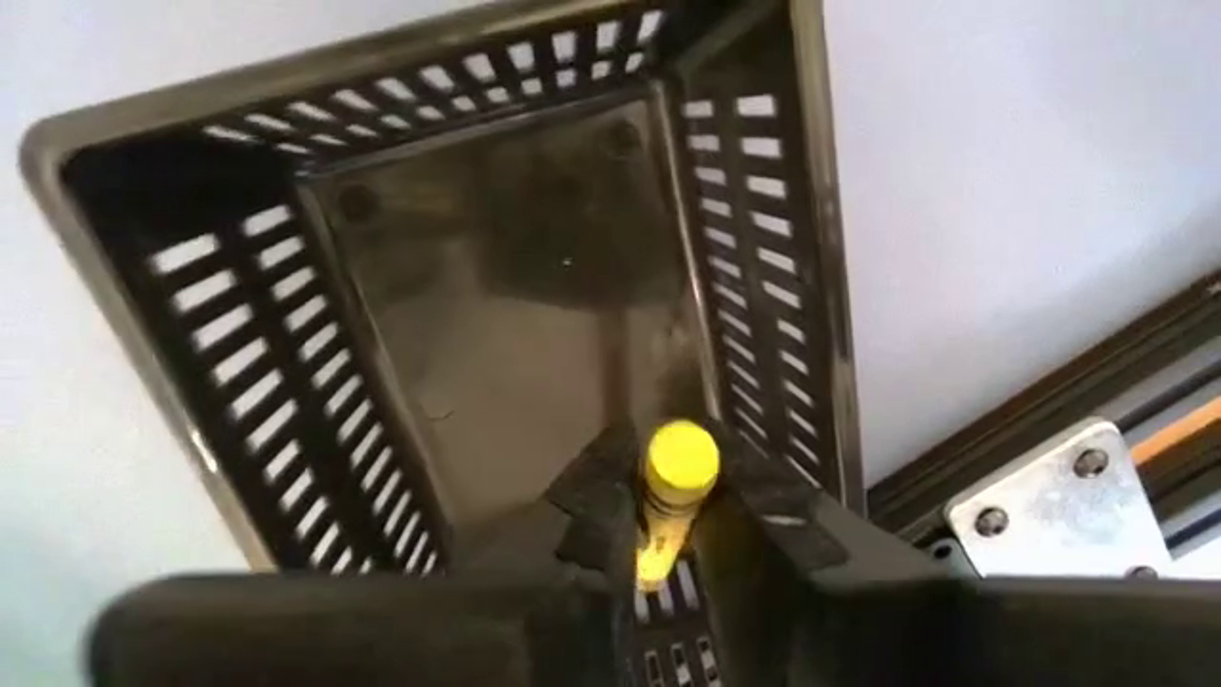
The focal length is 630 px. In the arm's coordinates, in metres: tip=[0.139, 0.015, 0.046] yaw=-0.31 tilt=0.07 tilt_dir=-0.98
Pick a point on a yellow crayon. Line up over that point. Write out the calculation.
Yellow crayon: at (672, 485)
Where the gripper would land: (641, 335)
Gap right in the picture ~ -0.004 m
Gap up in the picture ~ 0.013 m (as if seen from straight overhead; perspective puts the point's pixel below the landing spot)
Picture right, in the arm's axes = (cos(yaw), sin(yaw)) = (cos(-0.31), sin(-0.31)) = (0.952, -0.305)
Picture up, in the arm's axes = (-sin(yaw), cos(yaw)) = (0.305, 0.952)
Move = gap right * picture right + gap up * picture up = -0.004 * (0.952, -0.305) + 0.013 * (0.305, 0.952) = (0.000, 0.014) m
Target = tip + move = (0.139, 0.015) + (0.000, 0.014) = (0.139, 0.029) m
Distance to move = sqrt(0.000**2 + 0.014**2) = 0.014 m
Lined up to begin with (within 0.02 m)? 0.014 < 0.02, so yes
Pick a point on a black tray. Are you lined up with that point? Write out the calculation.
Black tray: at (495, 287)
Where the gripper would land: (641, 335)
Gap right in the picture ~ -0.036 m
Gap up in the picture ~ 0.013 m
Picture right, in the arm's axes = (cos(yaw), sin(yaw)) = (cos(-0.31), sin(-0.31)) = (0.952, -0.305)
Picture up, in the arm's axes = (-sin(yaw), cos(yaw)) = (0.305, 0.952)
Move = gap right * picture right + gap up * picture up = -0.036 * (0.952, -0.305) + 0.013 * (0.305, 0.952) = (-0.030, 0.023) m
Target = tip + move = (0.139, 0.015) + (-0.030, 0.023) = (0.109, 0.038) m
Distance to move = sqrt((-0.030)**2 + 0.023**2) = 0.038 m
Lined up (within 0.02 m)? 0.038 >= 0.02, so no
